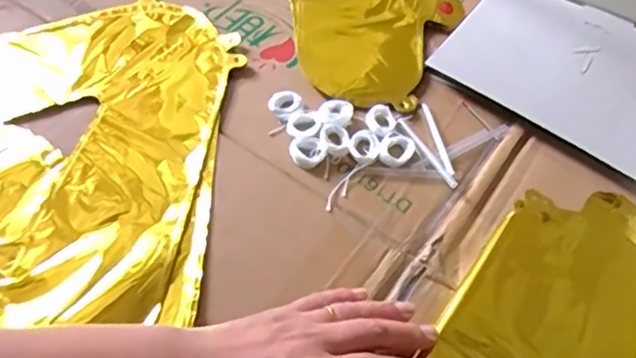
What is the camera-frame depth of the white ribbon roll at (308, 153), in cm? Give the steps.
Edge pixels: (289, 153), (327, 153)
Real size parallel to the image plane ~ 3.0 cm
Size in the image = 327 - 289 = 38 px
Focal length ~ 630 px
Distance from the camera = focal length * real size / size in the image = 630 * 3.0 / 38 = 49.7 cm
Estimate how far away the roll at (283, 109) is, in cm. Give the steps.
Edge pixels: (273, 113), (299, 95)
Real size parallel to the image plane ~ 2.7 cm
Size in the image = sqrt((299 - 273)**2 + (113 - 95)**2) = 32 px
Distance from the camera = focal length * real size / size in the image = 630 * 2.7 / 32 = 53.2 cm
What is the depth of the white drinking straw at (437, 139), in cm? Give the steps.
Edge pixels: (423, 102), (452, 176)
Real size parallel to the image plane ~ 6.4 cm
Size in the image = sqrt((452 - 423)**2 + (176 - 102)**2) = 79 px
Distance from the camera = focal length * real size / size in the image = 630 * 6.4 / 79 = 51.0 cm
